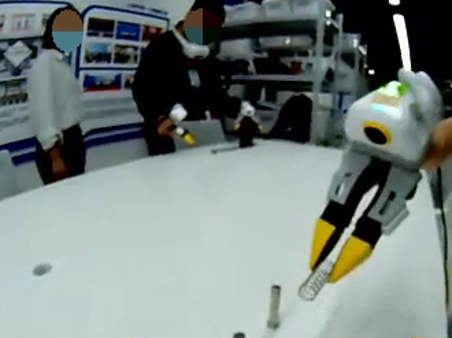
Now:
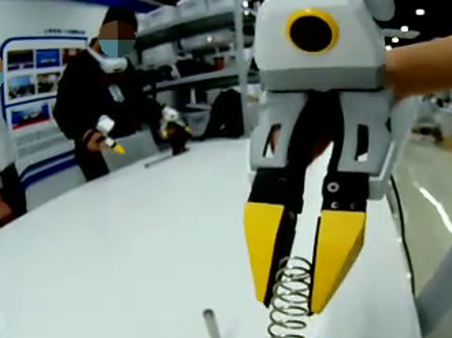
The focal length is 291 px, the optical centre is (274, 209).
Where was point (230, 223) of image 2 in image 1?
[289, 220]
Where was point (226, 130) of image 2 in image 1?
[292, 133]
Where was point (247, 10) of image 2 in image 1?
[329, 20]
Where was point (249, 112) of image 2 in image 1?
[318, 120]
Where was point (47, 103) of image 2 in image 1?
[121, 73]
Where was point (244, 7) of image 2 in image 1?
[327, 17]
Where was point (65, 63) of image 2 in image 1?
[145, 40]
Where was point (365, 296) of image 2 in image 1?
[403, 305]
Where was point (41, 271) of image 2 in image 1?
[103, 227]
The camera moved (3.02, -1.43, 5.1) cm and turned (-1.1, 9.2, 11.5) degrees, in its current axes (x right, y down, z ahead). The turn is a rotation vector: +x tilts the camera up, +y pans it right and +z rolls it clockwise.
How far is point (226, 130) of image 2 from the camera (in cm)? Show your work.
Same point in image 1: (292, 133)
Lens distortion: small
With the camera's turn undone = (292, 133) rotated by (1.1, -9.2, -11.5) degrees = (229, 129)
Shift in x = 229 - 226 = 3 px, too small to triangulate
Depth ~ 218.1 cm
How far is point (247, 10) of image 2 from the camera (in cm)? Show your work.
Same point in image 1: (329, 20)
Lens distortion: too large to triangulate
Depth ~ 206.6 cm
